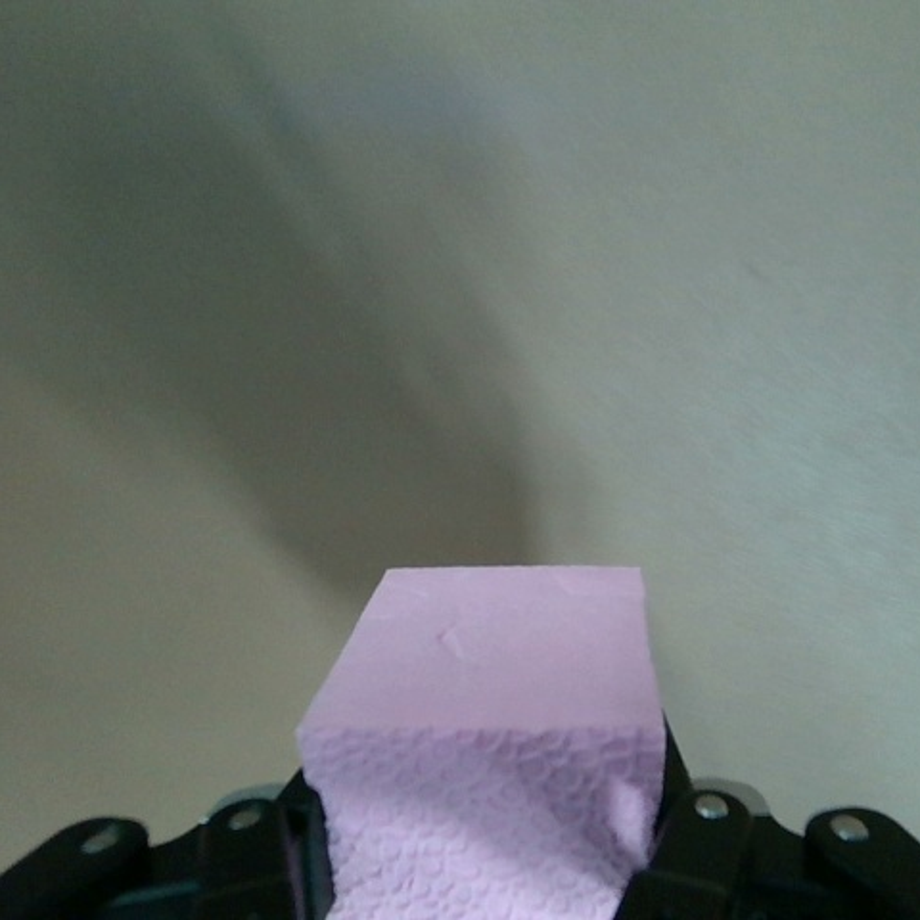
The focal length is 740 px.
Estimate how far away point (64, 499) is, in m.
0.24
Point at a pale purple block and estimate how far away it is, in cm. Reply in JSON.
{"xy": [482, 738], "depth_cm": 11.1}
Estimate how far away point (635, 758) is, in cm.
11.1
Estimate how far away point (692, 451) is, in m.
0.23
